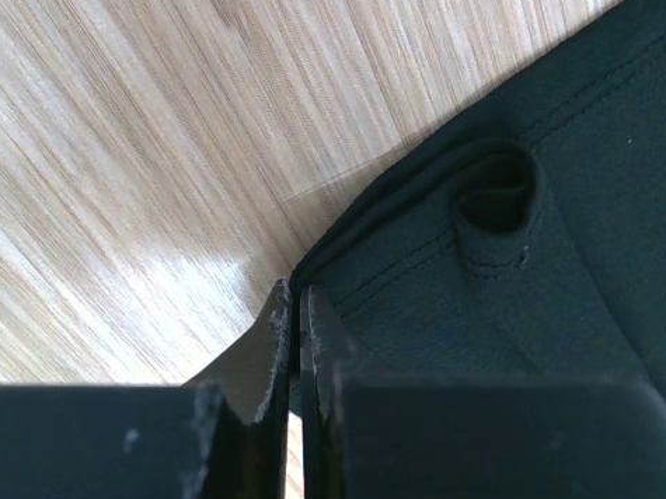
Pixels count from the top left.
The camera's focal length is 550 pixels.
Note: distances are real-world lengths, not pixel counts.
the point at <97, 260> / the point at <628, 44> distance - 16.0 cm
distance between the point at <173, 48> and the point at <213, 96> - 1.5 cm
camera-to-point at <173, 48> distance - 12.7 cm
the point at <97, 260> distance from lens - 14.6 cm
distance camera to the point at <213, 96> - 13.4 cm
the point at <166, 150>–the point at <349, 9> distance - 5.8 cm
